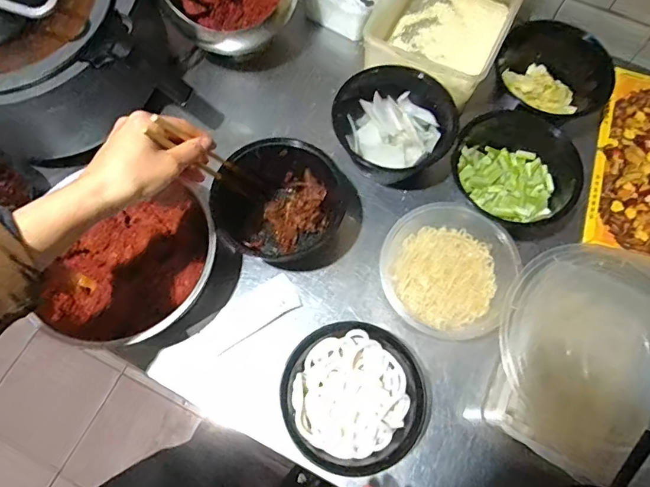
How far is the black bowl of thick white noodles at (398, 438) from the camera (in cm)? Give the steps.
Endpoints: (354, 320), (354, 477)
Actual span ≈ 19.2 cm
Span in pixels = 477 - 320 = 157 px
Focal length ≈ 460 px
Distance from the camera = focal length × actual span / span in pixels = 460 × 19.2 / 157 = 56.3 cm
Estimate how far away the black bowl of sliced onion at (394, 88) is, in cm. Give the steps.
Endpoints: (331, 123), (458, 123)
Actual span ≈ 18.3 cm
Span in pixels = 458 - 331 = 127 px
Distance from the camera = focal length × actual span / span in pixels = 460 × 18.3 / 127 = 66.3 cm
